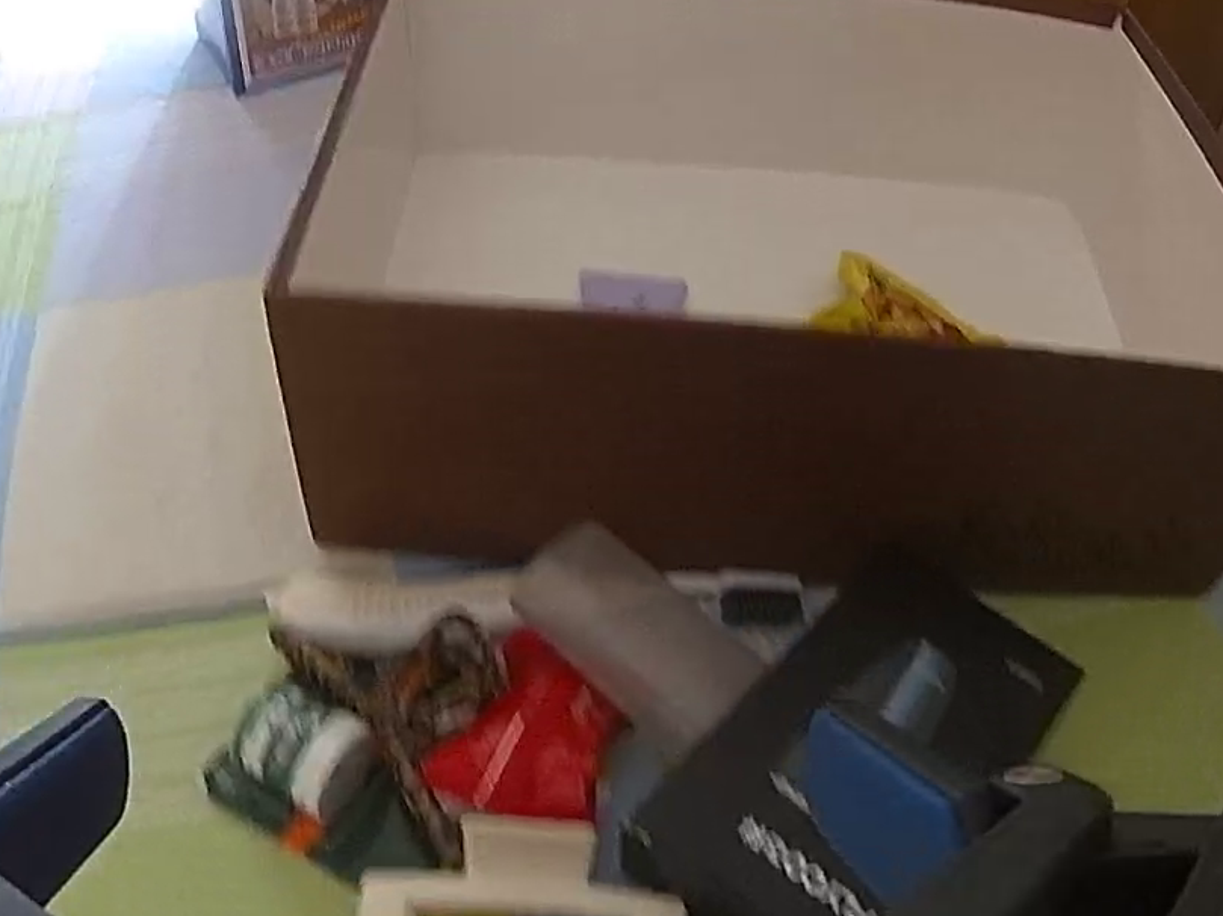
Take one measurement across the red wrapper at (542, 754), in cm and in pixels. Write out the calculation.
Real span ≈ 4.1 cm
Opposite edges: (481, 712), (596, 791)
Apparent span = sqrt((596 - 481)^2 + (791 - 712)^2) = 140 px
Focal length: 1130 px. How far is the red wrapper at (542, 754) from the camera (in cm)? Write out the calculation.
Distance from the camera = focal length * real span / apparent span = 1130 * 4.1 / 140 = 33.1 cm
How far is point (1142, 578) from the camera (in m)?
0.36
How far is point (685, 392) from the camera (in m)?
0.31
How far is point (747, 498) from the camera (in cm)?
34.8
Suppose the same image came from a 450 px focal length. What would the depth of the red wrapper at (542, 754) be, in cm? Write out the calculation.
Distance from the camera = focal length * real span / apparent span = 450 * 4.1 / 140 = 13.2 cm
